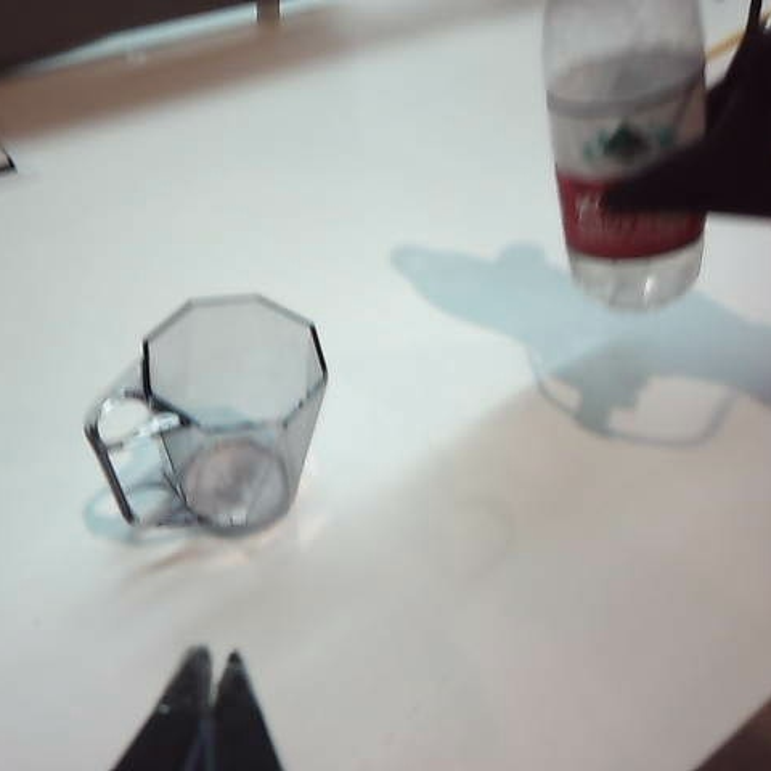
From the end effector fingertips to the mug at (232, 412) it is 298 millimeters.
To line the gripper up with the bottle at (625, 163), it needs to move 159 millimeters right.
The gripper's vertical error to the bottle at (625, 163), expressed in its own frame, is 8 millimeters up.
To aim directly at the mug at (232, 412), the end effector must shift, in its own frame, down.
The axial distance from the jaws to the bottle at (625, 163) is 275 millimeters.
